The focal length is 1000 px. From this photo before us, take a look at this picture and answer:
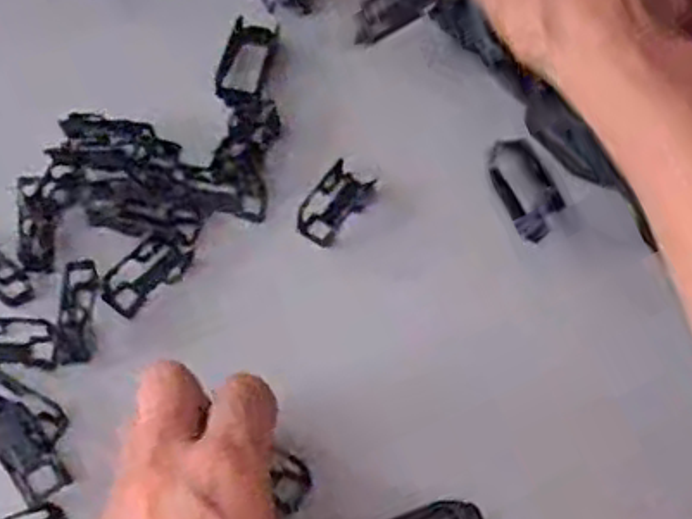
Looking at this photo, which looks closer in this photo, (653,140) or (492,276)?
(653,140)

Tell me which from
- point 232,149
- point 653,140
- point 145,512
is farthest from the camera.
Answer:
point 232,149

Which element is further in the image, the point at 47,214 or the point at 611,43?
the point at 47,214

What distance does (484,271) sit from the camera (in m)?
0.430

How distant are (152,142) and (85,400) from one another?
122 mm

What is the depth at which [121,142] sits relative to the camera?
17.37 inches

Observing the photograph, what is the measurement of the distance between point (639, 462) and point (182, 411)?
0.606 feet

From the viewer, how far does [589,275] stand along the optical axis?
0.420 meters

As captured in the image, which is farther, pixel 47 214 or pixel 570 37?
pixel 47 214

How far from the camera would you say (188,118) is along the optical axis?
1.494ft

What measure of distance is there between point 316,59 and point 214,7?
59 millimetres

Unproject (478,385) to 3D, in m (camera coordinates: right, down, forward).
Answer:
(0.055, 0.052, 0.417)

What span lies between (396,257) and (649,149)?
0.121m

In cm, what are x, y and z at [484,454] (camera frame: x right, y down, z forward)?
(5.6, 7.9, 40.7)

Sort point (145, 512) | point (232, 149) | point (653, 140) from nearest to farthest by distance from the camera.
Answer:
point (145, 512)
point (653, 140)
point (232, 149)

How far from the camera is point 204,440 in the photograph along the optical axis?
1.001 feet

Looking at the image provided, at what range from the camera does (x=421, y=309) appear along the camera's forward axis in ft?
1.406

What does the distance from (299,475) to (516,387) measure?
3.95 inches

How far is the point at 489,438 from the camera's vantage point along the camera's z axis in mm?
409

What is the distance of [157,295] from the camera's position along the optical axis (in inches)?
16.32

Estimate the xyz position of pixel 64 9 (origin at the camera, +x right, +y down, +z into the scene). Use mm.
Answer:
(-140, -124, 493)

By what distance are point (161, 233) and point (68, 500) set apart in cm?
11.9

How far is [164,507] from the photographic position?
29.4 cm
